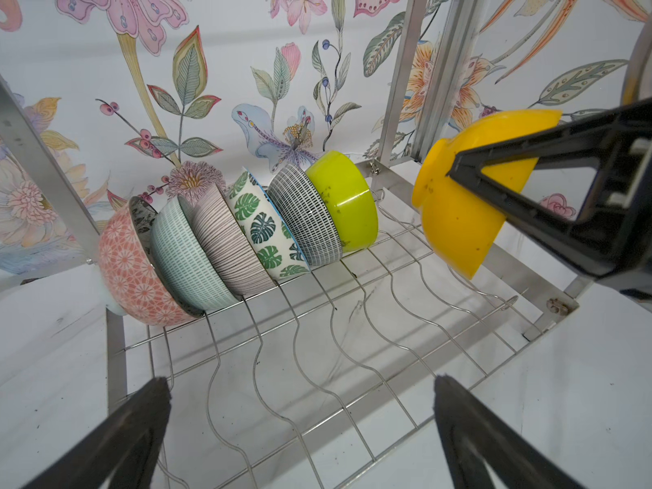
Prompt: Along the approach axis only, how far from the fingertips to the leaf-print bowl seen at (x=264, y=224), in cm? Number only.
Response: 15.4

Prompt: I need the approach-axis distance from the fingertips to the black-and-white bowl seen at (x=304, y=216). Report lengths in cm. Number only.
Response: 17.5

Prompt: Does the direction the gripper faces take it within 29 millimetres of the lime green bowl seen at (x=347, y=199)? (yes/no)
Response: no

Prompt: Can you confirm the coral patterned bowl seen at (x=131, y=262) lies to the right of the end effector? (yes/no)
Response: no

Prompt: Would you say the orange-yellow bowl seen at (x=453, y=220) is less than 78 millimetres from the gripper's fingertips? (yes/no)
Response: no

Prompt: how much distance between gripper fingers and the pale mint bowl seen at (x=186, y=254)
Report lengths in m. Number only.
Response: 0.154

